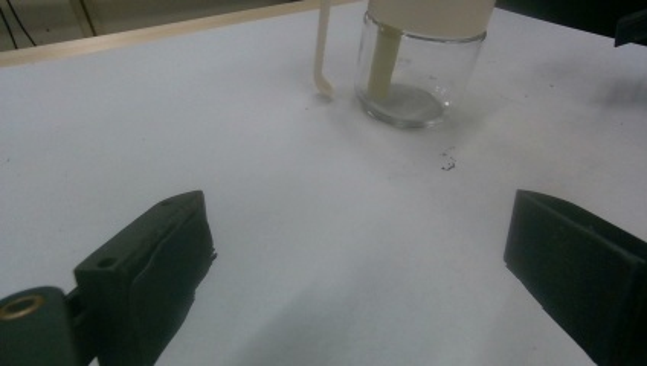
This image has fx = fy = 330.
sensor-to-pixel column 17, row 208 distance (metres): 0.171
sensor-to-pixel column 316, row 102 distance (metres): 0.271
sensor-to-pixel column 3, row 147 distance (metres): 0.204
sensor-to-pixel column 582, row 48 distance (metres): 0.416
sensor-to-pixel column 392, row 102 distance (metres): 0.240
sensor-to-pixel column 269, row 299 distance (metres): 0.146
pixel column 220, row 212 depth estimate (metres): 0.180
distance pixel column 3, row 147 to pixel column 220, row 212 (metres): 0.150
